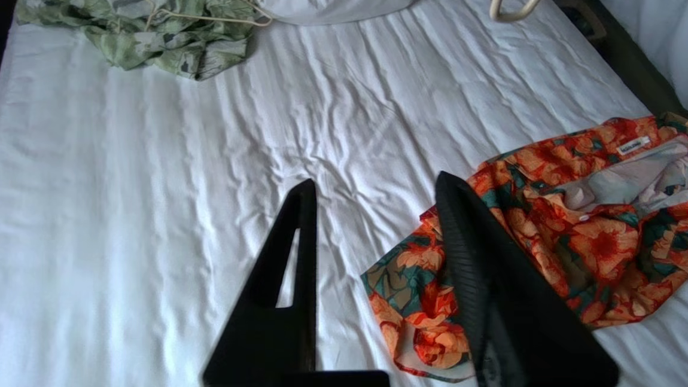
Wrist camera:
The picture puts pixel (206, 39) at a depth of 74.5 cm.
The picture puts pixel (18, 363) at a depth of 45.1 cm.
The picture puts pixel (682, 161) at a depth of 61.1 cm.
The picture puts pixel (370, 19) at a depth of 82.3 cm.
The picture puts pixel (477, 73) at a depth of 73.9 cm.
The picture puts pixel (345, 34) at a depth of 79.8 cm.
